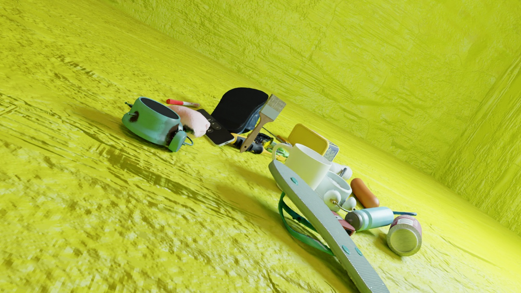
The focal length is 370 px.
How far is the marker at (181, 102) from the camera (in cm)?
93.5
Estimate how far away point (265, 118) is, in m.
0.793
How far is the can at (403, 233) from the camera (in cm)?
76.1
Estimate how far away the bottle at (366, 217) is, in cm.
73.7
